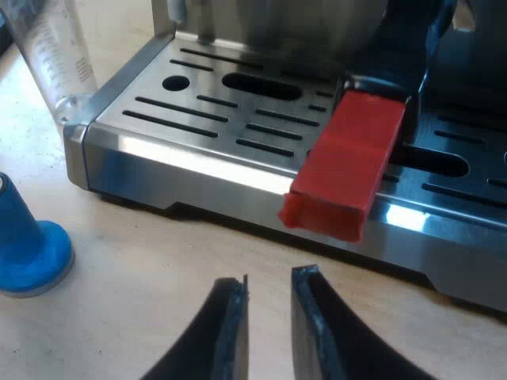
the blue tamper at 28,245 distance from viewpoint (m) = 0.277
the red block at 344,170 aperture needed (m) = 0.021
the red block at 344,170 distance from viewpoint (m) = 0.131
